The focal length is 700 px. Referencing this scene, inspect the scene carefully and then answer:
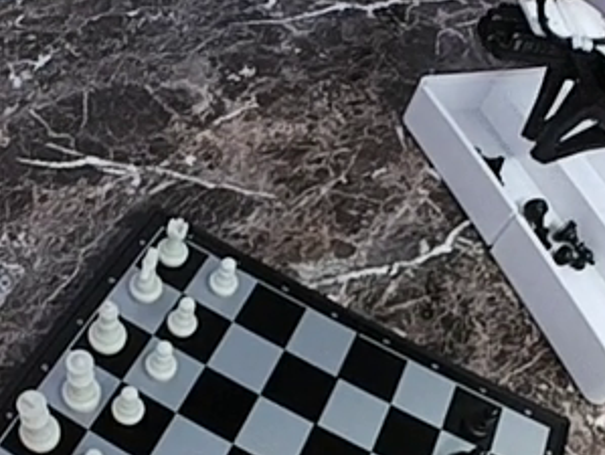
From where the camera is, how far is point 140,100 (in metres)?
0.481

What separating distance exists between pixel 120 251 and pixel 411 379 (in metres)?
0.178

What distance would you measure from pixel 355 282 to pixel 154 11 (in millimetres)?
287

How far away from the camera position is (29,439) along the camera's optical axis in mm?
295

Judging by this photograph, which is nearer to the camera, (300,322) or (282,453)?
(282,453)

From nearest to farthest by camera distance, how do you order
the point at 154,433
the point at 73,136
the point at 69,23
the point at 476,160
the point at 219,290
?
the point at 154,433 → the point at 219,290 → the point at 73,136 → the point at 476,160 → the point at 69,23

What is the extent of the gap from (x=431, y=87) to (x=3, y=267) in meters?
0.336

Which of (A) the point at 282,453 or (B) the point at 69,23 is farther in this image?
(B) the point at 69,23

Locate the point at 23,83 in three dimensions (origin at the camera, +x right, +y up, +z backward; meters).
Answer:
(-0.199, 0.100, -0.461)

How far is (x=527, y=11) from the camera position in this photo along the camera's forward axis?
0.393m

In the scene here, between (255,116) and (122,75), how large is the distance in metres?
0.104

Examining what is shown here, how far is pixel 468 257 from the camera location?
47.2 centimetres

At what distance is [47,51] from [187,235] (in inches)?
8.03

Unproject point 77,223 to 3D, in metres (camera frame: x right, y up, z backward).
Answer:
(-0.135, 0.002, -0.404)

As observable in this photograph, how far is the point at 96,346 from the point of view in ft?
1.109

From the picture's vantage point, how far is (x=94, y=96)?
1.544ft

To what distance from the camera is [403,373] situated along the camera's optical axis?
0.382 m

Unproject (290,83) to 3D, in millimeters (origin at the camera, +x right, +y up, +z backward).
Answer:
(-10, 112, -535)

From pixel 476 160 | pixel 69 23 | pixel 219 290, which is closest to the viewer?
pixel 219 290

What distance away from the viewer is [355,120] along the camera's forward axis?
1.739 ft

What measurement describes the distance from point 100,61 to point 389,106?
9.08 inches

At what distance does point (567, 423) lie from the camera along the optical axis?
1.272ft

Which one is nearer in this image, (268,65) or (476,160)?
(476,160)
